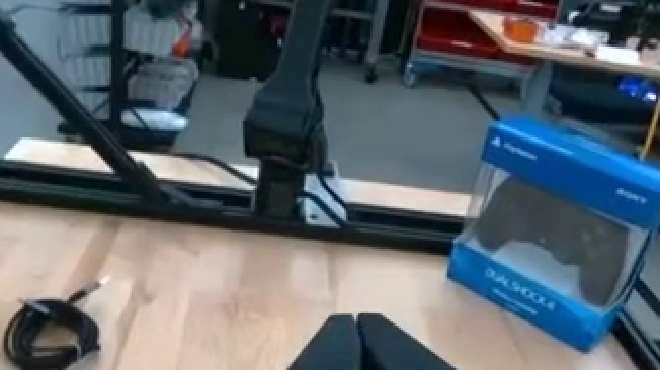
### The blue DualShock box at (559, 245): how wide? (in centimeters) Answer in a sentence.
To fit around the blue DualShock box at (559, 245), the fingers should spread 17.2 cm.

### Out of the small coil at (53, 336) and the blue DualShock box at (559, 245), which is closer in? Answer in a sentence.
Of the two, the small coil at (53, 336) and the blue DualShock box at (559, 245), the one nearest the camera is the small coil.

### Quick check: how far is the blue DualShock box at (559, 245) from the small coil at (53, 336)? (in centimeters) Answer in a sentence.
A straight line from the blue DualShock box at (559, 245) to the small coil at (53, 336) would be 48.6 cm long.

